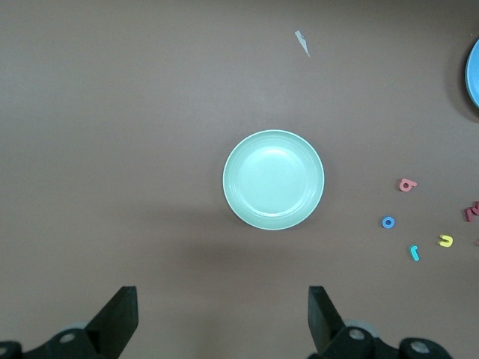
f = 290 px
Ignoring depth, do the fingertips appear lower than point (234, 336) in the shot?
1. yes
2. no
2
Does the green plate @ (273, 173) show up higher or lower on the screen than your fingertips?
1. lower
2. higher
2
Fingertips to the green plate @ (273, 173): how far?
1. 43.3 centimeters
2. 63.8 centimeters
1
